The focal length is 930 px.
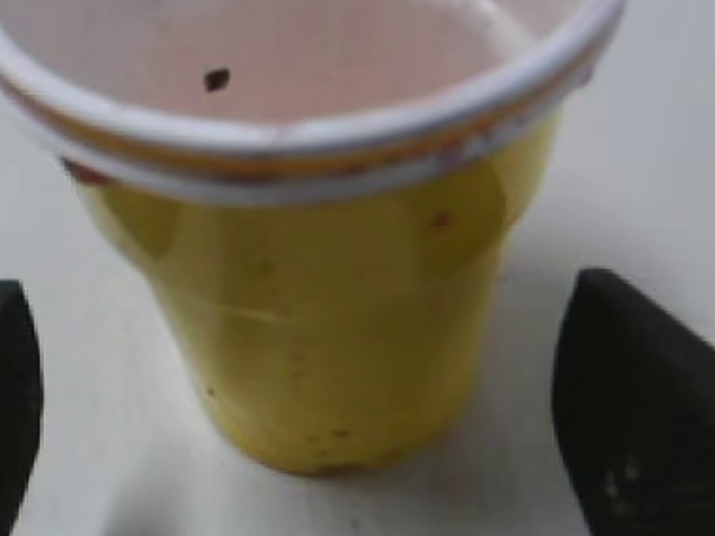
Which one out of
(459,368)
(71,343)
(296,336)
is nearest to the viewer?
(296,336)

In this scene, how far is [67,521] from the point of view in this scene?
5.48 inches

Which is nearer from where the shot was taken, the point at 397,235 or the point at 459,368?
the point at 397,235

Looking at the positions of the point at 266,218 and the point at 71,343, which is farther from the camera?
the point at 71,343

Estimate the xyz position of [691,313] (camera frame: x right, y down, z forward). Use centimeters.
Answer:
(5.4, 0.7, 15.8)

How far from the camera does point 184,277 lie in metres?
0.093

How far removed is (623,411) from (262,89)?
0.227 feet

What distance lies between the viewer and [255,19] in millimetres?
135

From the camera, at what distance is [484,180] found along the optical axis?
8.5 centimetres

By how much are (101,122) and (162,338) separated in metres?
0.089

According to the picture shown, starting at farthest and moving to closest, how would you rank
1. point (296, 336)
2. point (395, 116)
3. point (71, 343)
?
point (71, 343) → point (296, 336) → point (395, 116)

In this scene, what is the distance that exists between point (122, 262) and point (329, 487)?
0.185 ft

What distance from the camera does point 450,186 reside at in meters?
0.082

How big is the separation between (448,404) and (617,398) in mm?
37

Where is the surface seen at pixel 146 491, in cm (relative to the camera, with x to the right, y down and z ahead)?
(-3.1, 3.3, 14.2)

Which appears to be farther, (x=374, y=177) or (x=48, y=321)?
(x=48, y=321)

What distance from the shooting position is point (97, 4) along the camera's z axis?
0.116 meters

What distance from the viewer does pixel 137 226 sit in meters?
0.086

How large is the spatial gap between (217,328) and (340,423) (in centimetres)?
2.8

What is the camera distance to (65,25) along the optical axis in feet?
0.357

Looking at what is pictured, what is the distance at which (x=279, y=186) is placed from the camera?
2.92 inches

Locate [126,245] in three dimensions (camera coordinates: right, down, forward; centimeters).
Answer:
(-2.3, -0.2, 9.4)
